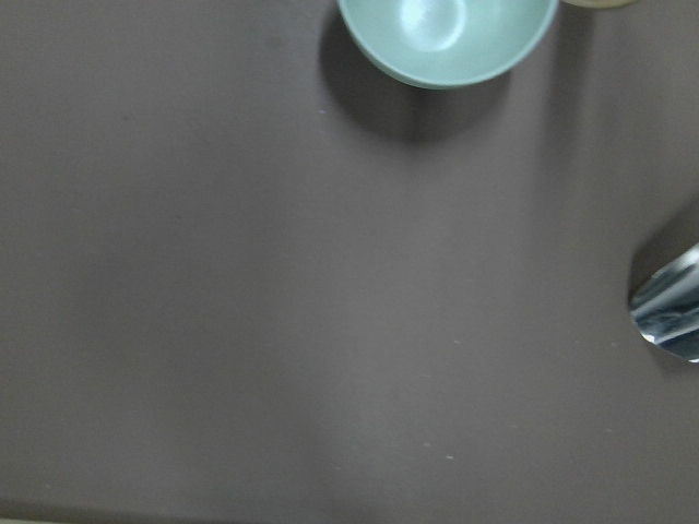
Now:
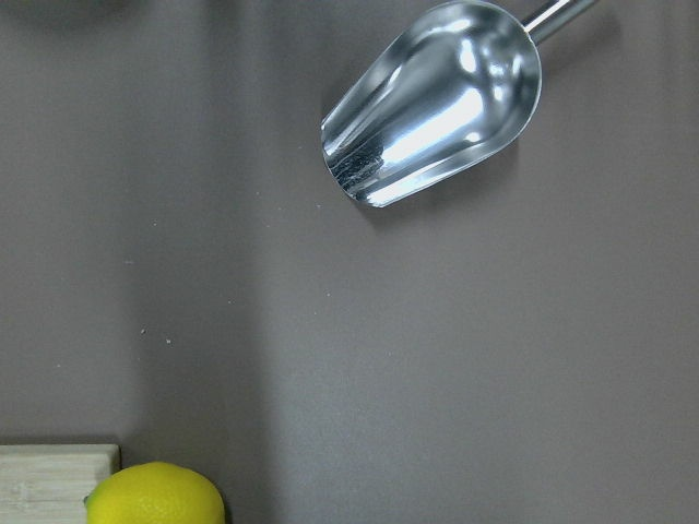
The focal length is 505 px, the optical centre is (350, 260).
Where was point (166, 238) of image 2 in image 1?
[469, 357]
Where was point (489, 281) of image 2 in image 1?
out of view
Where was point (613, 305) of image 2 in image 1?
out of view
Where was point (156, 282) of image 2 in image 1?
[453, 399]
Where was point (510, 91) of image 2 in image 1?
out of view
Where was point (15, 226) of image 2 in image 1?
[324, 327]
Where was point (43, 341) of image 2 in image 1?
[331, 444]
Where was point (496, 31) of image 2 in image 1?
out of view
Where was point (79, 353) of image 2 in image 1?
[365, 460]
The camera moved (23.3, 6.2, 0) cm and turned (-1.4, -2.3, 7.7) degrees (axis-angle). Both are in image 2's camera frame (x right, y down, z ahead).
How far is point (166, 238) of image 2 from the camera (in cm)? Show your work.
Same point in image 1: (469, 357)
Lens distortion: small
Without the rotation = (469, 357) rotated by (1.4, 2.3, -7.7) degrees = (501, 327)
Shift in x = 501 - 166 = 335 px
Pixels from centre = 501 - 350 = 151 px
Depth = (focal length × move right - pixels from centre × move ahead) / shift = (505 × 23.3 - 151 × 0) / 335 = (11766.5 - 0) / 335 = 11766.5 / 335 = 35.1 cm
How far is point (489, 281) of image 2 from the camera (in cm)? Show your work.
Same point in image 1: out of view, so can't triangulate
Depth by eye ≈ 35.9 cm
